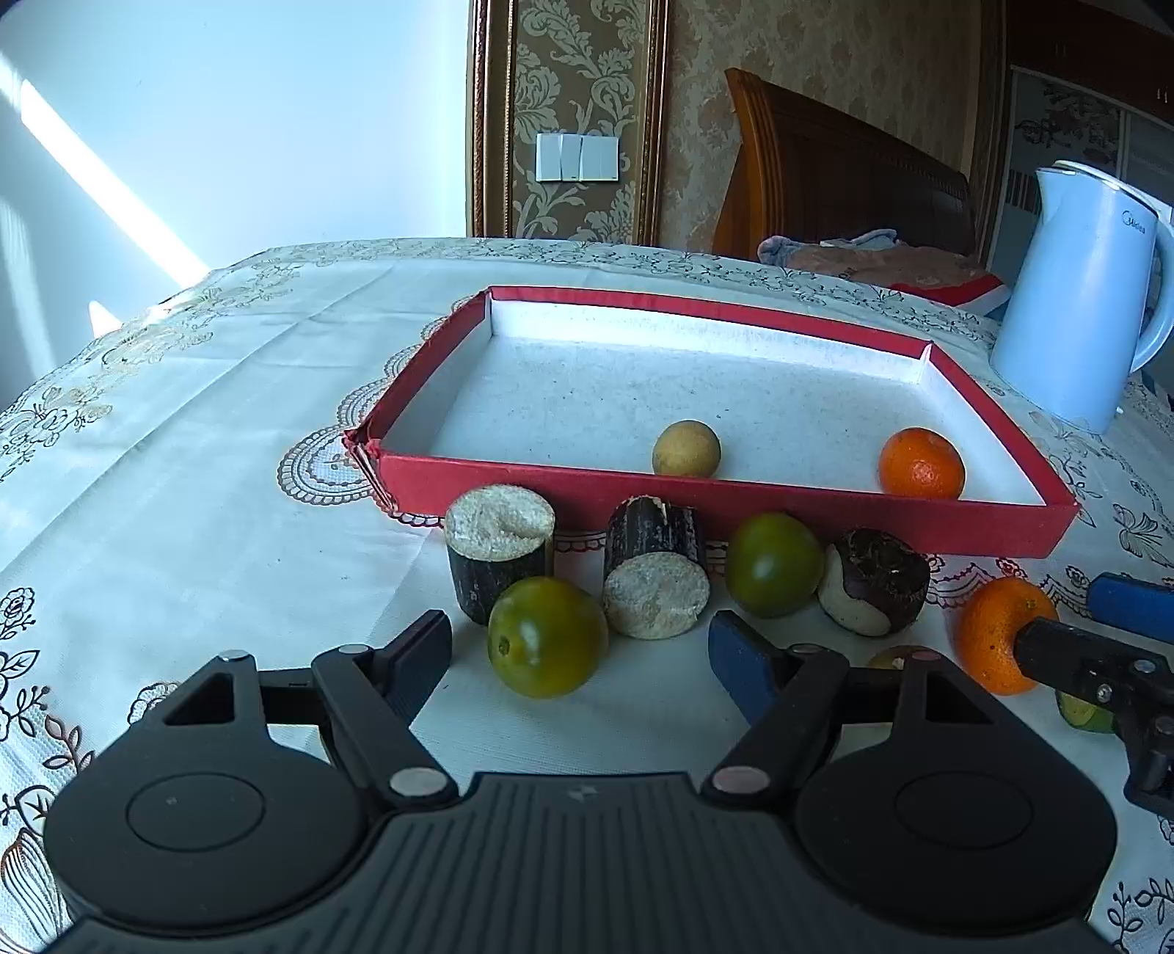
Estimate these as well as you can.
- Vertically in the image, from the red-rimmed white tray at (552, 392) to the green round fruit at (548, 630): up or down?
- Down
- To get the white floral cloth at (185, 508) over to the green round fruit at (548, 630), would it have to move closer to the camera or farther from the camera?
- Closer
- Is the white floral cloth at (185, 508) sitting left or right of the green round fruit at (548, 630) in the photo?
- Left
- Does the green round fruit at (548, 630) have a width larger than 70 millimeters? Return a boolean.
- False
- In terms of the image's left and right, which way does the red-rimmed white tray at (552, 392) go to reach the white floral cloth at (185, 508)?
- Left
- Relative to the red-rimmed white tray at (552, 392), is the green round fruit at (548, 630) closer to or farther from the camera?
- Closer
